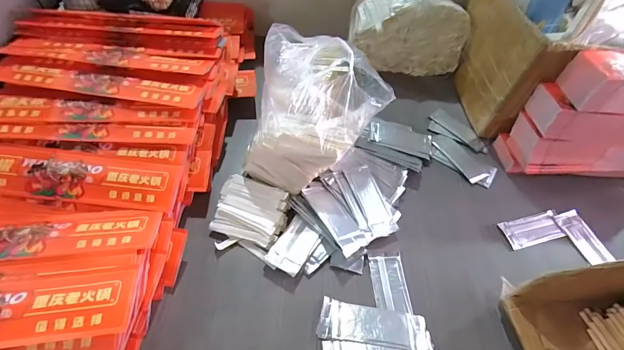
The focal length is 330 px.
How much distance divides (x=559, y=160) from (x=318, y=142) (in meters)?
0.449

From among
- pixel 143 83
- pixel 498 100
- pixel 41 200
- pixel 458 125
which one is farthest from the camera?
pixel 458 125

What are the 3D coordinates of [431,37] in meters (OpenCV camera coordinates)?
(0.260, -0.301, 0.723)

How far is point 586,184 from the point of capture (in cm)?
63.0

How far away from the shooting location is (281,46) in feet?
1.475

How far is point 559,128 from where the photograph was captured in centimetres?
53.6

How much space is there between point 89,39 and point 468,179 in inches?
28.00

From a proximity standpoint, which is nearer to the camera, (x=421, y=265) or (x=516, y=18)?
(x=421, y=265)

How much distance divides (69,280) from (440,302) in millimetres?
460

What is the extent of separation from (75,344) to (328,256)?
0.307 metres

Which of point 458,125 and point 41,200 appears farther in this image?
point 458,125

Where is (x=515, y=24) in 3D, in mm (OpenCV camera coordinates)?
(344, -253, 559)

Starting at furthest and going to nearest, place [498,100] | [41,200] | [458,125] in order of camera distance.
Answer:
[458,125] → [498,100] → [41,200]

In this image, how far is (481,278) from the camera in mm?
483

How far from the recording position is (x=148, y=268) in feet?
1.360

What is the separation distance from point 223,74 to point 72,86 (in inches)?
9.13

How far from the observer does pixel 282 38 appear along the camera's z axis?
449mm

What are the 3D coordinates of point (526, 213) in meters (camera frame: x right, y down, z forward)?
(0.378, 0.069, 0.585)

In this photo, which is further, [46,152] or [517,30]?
[517,30]

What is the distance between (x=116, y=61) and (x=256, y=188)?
11.93 inches

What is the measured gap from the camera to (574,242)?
0.545 metres

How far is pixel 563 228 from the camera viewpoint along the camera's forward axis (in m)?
0.558

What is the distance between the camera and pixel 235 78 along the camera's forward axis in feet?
2.074
